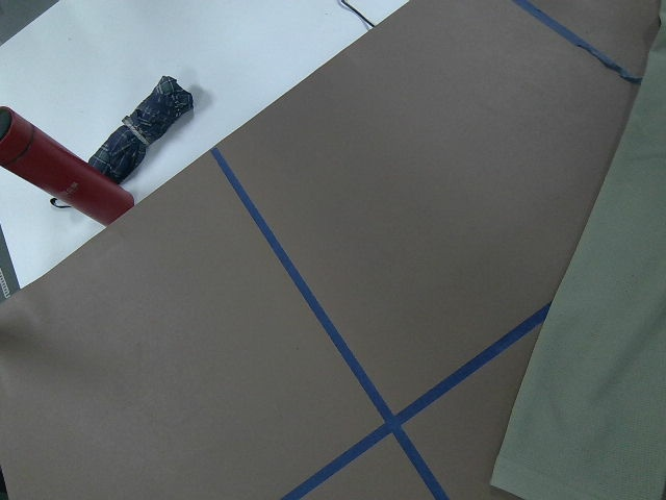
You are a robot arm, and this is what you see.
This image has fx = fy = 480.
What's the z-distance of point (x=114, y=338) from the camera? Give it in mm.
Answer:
563
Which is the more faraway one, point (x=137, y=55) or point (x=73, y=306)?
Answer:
point (x=137, y=55)
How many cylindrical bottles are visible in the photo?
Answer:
There is one cylindrical bottle visible.
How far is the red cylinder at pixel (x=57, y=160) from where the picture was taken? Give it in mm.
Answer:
651
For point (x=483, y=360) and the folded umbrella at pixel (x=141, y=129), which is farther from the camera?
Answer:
folded umbrella at pixel (x=141, y=129)
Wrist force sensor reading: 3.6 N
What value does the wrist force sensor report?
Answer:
3.6 N
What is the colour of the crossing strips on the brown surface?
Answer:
The crossing strips are blue.
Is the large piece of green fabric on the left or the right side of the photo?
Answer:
The green fabric is on the right side of the photo.
